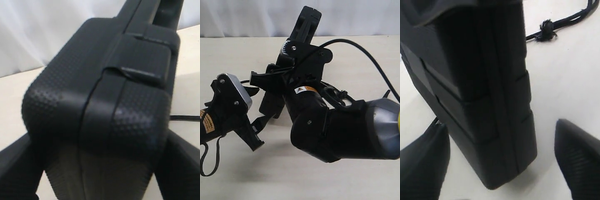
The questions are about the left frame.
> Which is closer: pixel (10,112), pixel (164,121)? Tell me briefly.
Going with pixel (164,121).
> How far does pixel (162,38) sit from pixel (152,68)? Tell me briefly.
Around 0.022 m.
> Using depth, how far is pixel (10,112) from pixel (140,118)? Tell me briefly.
~0.474 m
